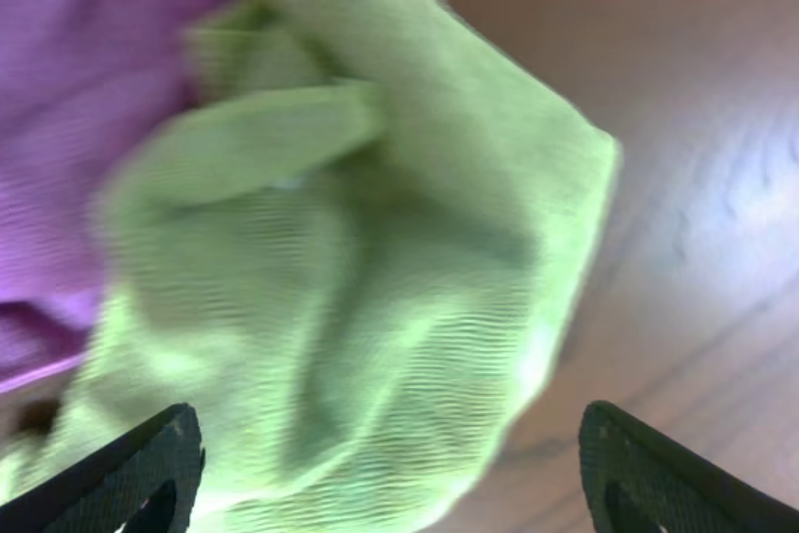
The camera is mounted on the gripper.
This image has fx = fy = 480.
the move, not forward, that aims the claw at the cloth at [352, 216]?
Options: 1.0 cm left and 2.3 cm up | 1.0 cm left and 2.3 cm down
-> 1.0 cm left and 2.3 cm up
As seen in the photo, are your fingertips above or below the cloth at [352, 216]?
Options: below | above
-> below
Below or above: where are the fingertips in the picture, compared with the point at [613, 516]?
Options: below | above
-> above
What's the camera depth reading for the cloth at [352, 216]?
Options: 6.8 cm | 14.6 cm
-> 14.6 cm
